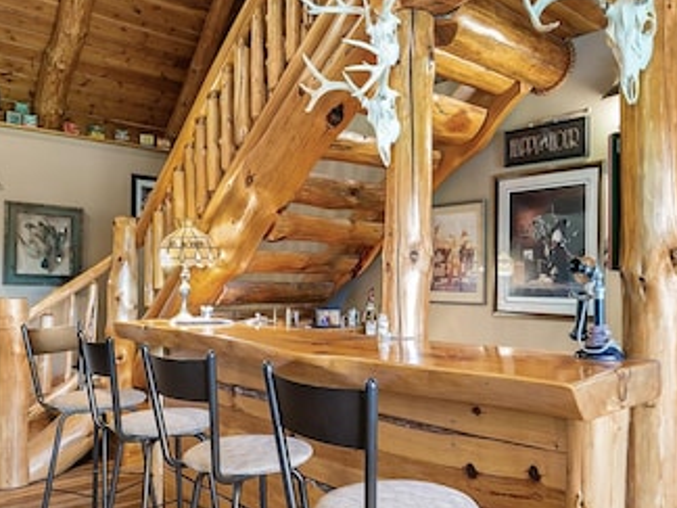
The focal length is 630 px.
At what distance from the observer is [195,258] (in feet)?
11.4

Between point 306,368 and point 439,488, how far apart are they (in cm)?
59

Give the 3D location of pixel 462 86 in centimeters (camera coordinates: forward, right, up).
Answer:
(388, 77, 101)

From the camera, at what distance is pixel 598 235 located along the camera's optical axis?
3.22 m

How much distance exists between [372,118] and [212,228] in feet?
5.27

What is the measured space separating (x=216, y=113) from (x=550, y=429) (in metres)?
2.94

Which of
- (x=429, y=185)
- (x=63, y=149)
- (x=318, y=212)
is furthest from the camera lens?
(x=63, y=149)

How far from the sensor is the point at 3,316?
4.25 meters

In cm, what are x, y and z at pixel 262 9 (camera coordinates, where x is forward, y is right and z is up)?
(363, -40, 133)

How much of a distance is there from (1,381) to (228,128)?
7.13 feet

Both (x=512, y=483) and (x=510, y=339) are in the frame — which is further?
(x=510, y=339)

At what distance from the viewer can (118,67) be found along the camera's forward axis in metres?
5.58

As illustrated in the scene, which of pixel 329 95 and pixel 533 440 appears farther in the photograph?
pixel 329 95

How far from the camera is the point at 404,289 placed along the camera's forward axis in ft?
8.44

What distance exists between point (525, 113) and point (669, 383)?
2238mm

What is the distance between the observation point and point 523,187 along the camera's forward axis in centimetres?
358

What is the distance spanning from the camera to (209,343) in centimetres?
271

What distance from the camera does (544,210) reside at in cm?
348

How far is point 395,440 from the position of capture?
6.54 ft

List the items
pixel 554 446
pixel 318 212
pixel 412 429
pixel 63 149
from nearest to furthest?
pixel 554 446 < pixel 412 429 < pixel 318 212 < pixel 63 149

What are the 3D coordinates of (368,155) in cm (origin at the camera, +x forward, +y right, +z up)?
(361, 18, 55)

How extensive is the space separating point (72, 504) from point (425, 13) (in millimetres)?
3252

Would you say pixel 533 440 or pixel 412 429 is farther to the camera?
pixel 412 429
